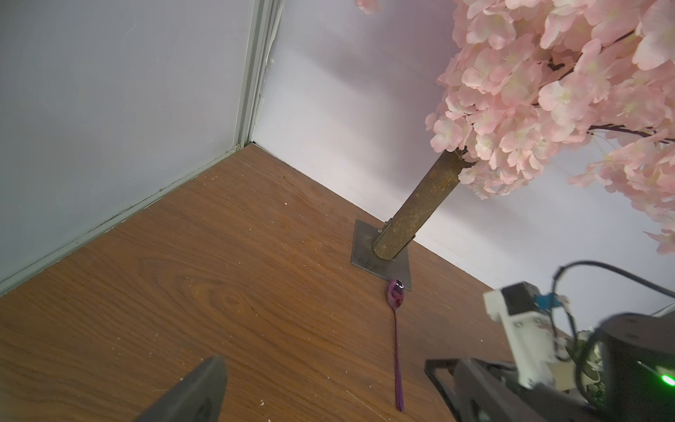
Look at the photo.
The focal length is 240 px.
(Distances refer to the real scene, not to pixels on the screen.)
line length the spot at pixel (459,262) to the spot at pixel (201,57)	0.76 m
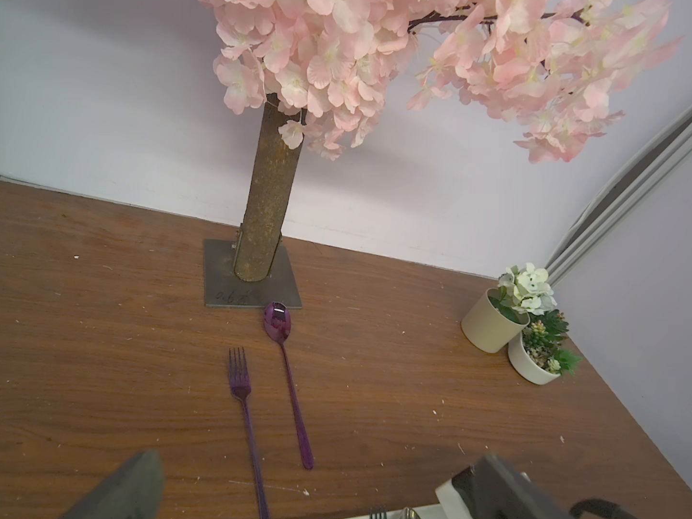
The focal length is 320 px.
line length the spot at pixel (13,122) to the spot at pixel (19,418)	0.43 m
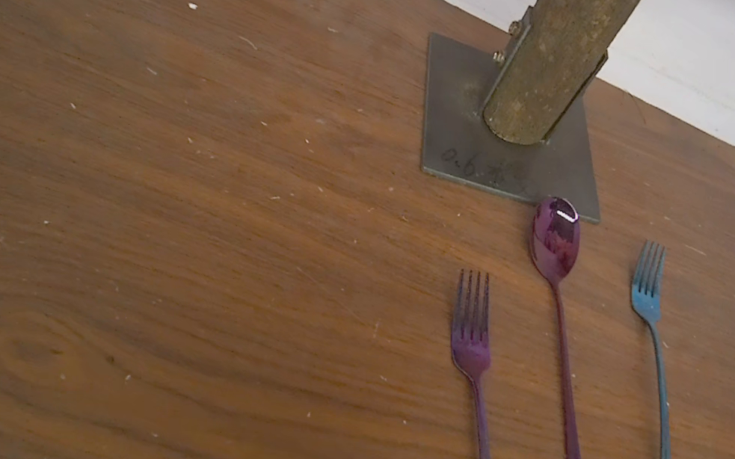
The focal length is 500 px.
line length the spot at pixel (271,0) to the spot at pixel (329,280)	0.25 m
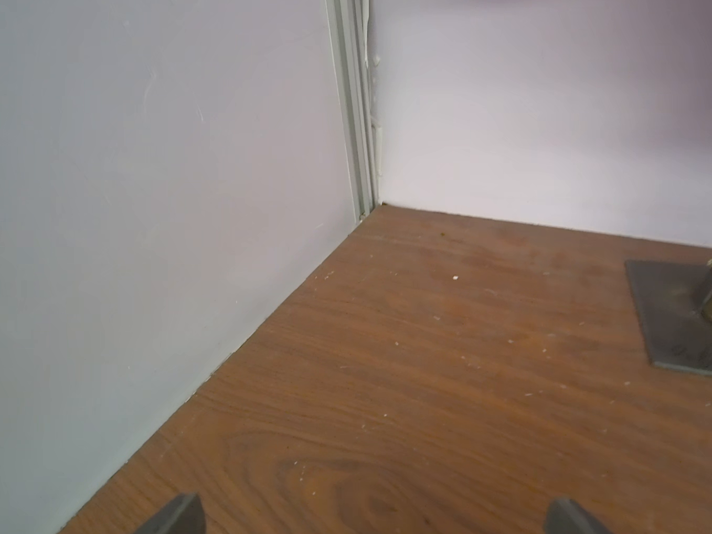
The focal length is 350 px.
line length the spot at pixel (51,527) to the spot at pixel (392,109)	0.55 m
